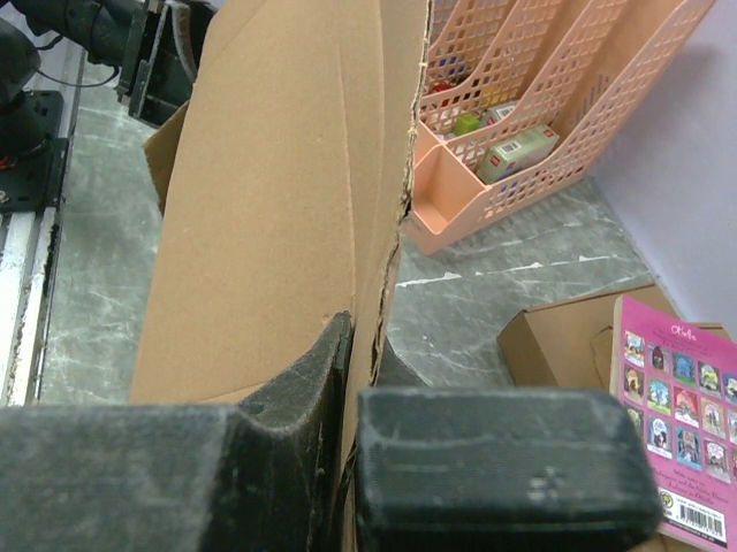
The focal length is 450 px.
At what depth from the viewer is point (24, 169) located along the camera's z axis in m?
0.503

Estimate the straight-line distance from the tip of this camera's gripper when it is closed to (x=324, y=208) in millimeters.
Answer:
57

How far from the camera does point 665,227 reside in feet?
1.994

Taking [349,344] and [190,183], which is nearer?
[349,344]

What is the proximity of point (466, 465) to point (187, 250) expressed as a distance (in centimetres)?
23.0

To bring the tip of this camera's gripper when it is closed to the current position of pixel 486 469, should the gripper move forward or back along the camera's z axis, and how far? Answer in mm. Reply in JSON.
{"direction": "back", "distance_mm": 119}

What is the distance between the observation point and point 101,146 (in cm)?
55.6

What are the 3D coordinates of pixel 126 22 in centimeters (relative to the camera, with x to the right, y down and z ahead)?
(-20.1, -20.1, 35.9)

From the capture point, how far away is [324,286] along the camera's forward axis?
0.551ft

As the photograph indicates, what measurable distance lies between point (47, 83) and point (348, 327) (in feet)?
2.263

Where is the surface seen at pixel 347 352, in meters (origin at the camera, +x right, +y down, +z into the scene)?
(-0.008, 0.020, 0.115)

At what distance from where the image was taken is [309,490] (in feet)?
0.187

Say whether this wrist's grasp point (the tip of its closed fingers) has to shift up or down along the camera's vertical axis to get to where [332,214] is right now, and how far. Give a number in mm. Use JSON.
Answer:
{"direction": "up", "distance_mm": 40}

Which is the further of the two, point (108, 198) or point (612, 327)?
point (108, 198)

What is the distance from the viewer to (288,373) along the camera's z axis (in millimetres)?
97

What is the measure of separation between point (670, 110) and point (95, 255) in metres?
0.712

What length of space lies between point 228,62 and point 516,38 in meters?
0.466

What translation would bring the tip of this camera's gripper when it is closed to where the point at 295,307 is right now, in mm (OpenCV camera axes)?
(-28, -4, 24)

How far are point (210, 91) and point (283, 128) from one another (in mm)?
99

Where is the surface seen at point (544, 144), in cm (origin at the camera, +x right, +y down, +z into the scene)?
(23.0, -17.8, 62.1)

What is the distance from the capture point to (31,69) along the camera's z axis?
455mm

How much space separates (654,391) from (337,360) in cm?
38.0

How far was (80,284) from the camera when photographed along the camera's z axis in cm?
45.1

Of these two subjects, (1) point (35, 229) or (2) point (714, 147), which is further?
(2) point (714, 147)

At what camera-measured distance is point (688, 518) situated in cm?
32.8

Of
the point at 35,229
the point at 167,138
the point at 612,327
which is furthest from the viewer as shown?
the point at 35,229

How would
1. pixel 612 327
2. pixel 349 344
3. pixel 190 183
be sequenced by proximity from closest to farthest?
pixel 349 344 < pixel 190 183 < pixel 612 327
